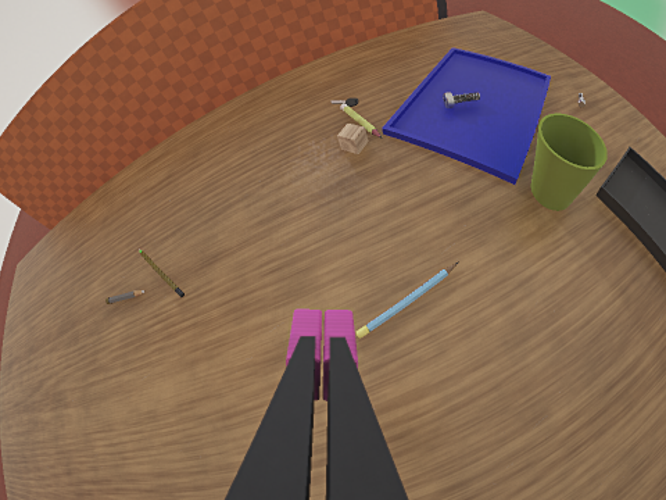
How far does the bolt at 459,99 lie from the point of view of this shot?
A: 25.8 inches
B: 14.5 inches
B: 14.5 inches

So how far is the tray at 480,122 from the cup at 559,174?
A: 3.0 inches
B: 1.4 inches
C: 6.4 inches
C: 6.4 inches

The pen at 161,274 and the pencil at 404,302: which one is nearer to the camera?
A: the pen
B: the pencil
B: the pencil

